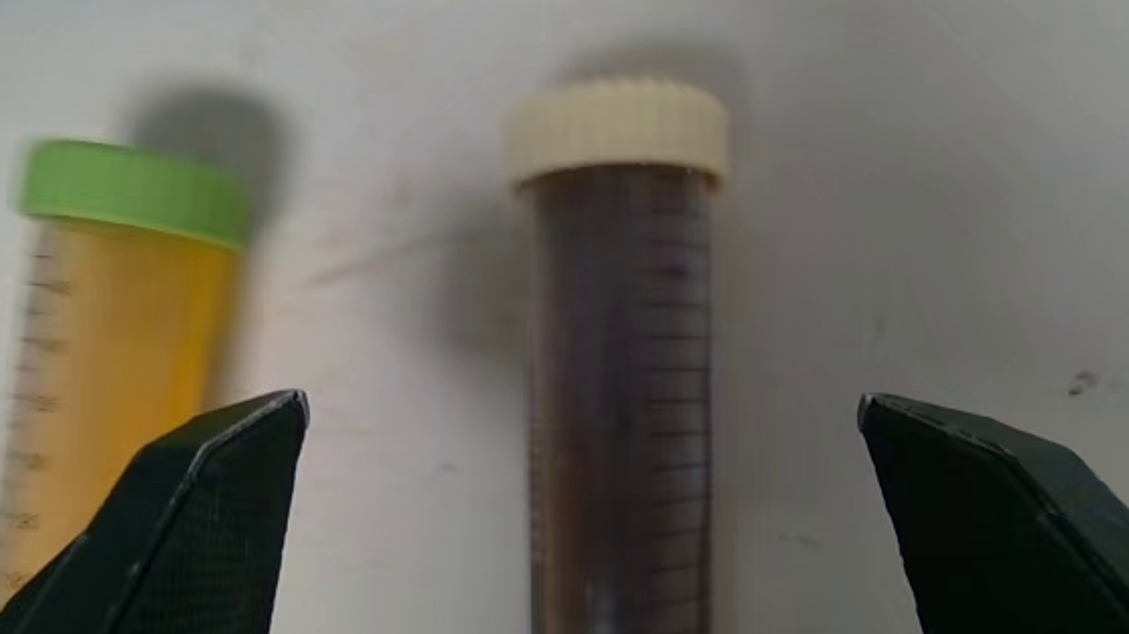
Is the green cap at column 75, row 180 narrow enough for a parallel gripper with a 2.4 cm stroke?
Yes
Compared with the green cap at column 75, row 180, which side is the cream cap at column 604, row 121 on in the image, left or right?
Right
